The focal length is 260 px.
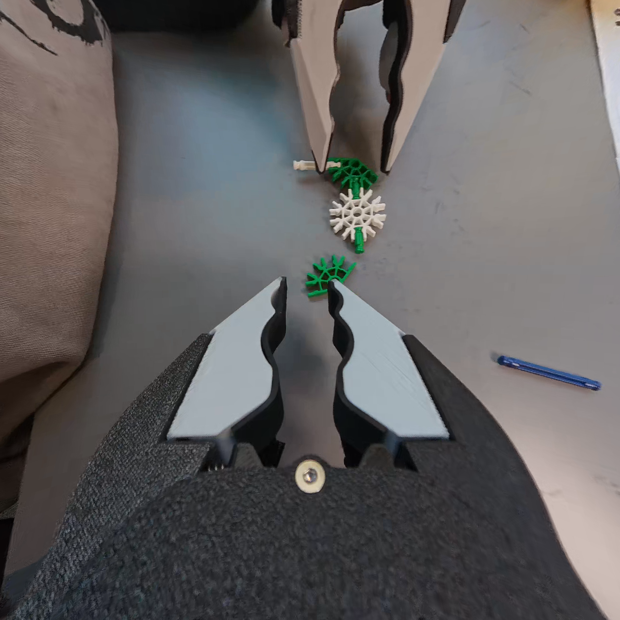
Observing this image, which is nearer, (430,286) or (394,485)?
(394,485)

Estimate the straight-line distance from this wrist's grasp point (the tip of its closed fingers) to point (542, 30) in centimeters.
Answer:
28.4

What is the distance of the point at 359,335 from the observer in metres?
0.10

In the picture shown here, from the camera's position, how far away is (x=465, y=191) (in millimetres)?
185

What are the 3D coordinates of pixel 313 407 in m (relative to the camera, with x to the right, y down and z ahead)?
(0.002, 0.061, 0.162)

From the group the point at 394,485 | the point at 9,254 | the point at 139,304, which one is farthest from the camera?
the point at 139,304

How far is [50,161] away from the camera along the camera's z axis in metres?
0.15

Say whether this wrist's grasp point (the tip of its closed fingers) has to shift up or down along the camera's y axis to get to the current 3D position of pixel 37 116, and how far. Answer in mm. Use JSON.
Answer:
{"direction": "up", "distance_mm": 94}

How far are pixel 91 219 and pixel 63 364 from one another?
94mm

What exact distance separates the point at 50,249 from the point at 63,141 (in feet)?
0.22

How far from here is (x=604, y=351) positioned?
0.529ft

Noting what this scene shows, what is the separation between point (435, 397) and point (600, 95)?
11.29 inches

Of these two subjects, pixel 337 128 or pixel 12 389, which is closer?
pixel 12 389

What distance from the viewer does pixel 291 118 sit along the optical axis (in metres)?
0.20

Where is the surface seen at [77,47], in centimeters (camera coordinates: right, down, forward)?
(-15.4, -17.3, 17.1)

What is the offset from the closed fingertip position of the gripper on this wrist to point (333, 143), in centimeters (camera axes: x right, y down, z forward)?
(1.8, -11.1, 4.4)

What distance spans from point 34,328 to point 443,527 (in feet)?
0.67

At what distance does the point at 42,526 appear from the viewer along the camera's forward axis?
15.4 centimetres

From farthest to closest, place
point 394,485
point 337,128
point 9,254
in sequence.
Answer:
1. point 337,128
2. point 9,254
3. point 394,485

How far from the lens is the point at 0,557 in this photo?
0.526ft

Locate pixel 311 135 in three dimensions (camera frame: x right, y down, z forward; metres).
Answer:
(0.001, -0.108, 0.161)

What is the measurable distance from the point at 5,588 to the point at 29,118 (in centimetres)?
26.4

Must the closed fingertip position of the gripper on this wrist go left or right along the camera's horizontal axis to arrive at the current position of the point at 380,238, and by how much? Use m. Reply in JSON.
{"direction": "right", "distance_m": 0.049}

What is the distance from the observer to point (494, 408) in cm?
15.8

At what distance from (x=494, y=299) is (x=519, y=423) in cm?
7.6

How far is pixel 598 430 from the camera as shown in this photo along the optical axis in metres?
0.15

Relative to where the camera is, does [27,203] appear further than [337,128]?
No
